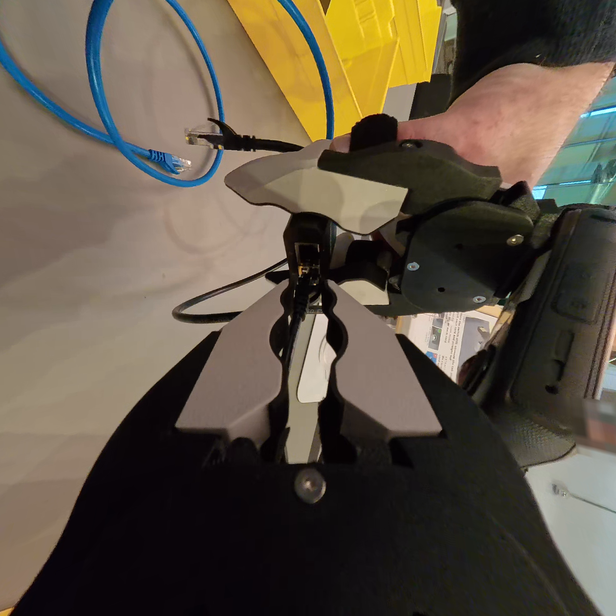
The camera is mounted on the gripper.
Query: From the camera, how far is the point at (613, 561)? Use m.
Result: 2.882 m
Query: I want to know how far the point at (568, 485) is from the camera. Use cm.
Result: 318.2 cm
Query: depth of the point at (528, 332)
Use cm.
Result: 8.3 cm
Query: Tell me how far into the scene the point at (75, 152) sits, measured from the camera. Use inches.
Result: 7.7 in
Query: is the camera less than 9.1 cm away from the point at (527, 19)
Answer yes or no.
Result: no
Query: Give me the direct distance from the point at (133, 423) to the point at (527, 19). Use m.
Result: 0.220 m
